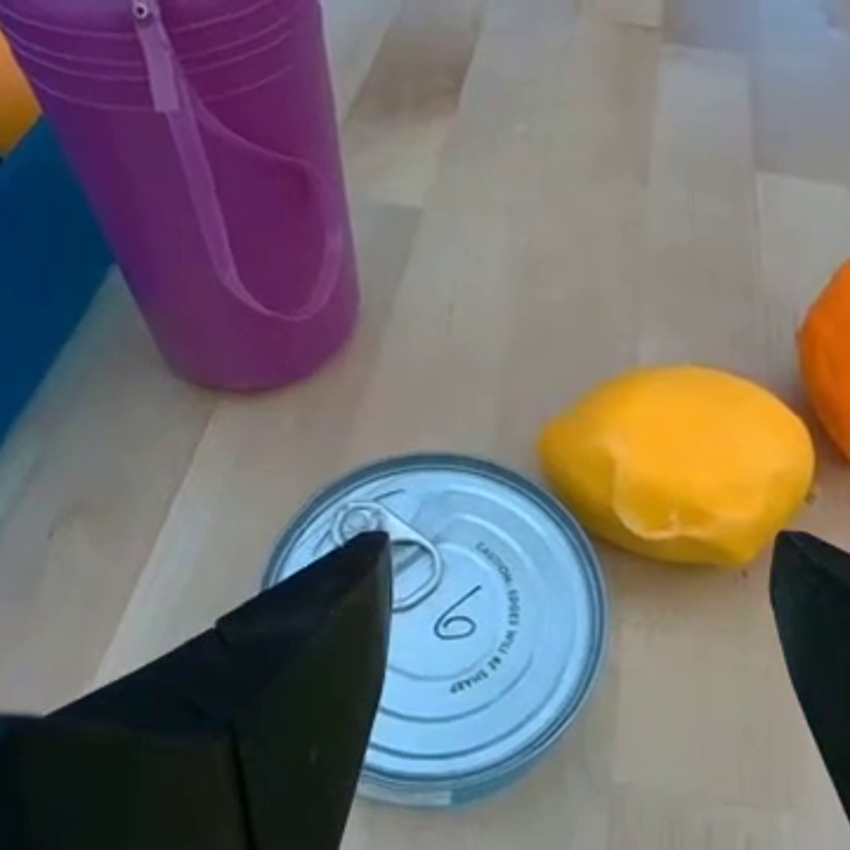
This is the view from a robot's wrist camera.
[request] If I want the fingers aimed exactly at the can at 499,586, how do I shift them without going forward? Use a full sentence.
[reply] Centering the claw on the can at 499,586 means moving it 1.1 cm left and 4.6 cm down.
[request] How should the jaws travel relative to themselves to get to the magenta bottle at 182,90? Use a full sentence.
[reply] For the tool tip to get to the magenta bottle at 182,90, move it 7.9 cm left, 6.9 cm up and 8.2 cm forward.
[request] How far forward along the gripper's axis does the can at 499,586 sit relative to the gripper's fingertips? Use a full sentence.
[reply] To be level with the can at 499,586, the gripper must still advance 7.0 cm.
